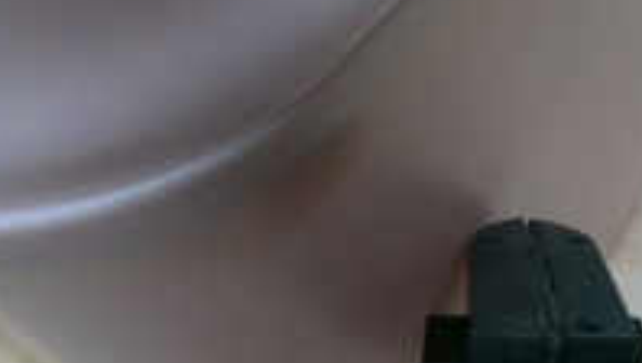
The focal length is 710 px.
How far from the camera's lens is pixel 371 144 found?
7.9cm

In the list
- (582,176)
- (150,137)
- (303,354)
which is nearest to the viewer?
(150,137)

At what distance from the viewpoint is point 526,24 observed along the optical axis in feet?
0.284

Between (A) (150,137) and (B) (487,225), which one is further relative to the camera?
(B) (487,225)

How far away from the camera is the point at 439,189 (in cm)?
9.1

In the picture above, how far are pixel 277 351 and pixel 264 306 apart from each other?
10 mm

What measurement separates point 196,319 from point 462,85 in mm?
42

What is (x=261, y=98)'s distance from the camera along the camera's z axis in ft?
0.230

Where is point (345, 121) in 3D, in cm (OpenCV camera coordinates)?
(0.3, -0.6, 7.5)

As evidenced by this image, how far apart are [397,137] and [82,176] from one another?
3.3cm

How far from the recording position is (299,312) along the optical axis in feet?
0.296

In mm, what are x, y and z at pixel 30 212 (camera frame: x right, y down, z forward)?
(-28, 3, 75)

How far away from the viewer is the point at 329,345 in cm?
9.6

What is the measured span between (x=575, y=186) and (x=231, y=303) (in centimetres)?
8.5

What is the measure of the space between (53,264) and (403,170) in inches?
1.52

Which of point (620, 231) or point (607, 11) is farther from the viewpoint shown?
point (620, 231)

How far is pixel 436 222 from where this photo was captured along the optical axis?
0.309 ft

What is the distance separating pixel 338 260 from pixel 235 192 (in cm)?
2.0

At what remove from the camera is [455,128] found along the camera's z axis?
87mm

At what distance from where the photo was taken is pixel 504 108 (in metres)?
0.091

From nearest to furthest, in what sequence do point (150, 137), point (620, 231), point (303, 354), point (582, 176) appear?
1. point (150, 137)
2. point (303, 354)
3. point (582, 176)
4. point (620, 231)

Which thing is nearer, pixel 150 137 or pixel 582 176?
pixel 150 137

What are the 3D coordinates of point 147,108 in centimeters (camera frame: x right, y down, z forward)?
(-1.6, -0.7, 7.1)
